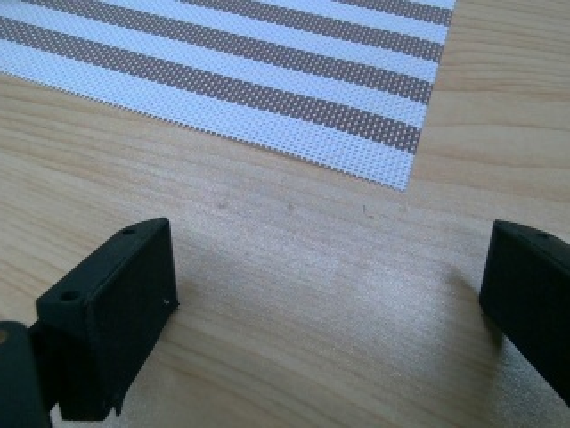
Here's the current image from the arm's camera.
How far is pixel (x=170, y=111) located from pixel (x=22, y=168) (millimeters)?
50 mm
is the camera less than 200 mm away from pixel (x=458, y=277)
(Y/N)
Y.
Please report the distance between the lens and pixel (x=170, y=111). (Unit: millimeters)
The depth is 134 mm.
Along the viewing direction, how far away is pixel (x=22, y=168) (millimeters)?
It's about 124 mm away.
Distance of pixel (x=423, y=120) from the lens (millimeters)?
130 mm, roughly.
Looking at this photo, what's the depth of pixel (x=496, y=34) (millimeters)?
Pixel (x=496, y=34) sits about 151 mm away.
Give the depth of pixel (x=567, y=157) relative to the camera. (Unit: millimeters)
Around 122 mm.
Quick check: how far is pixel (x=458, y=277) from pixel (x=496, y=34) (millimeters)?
It's about 107 mm.
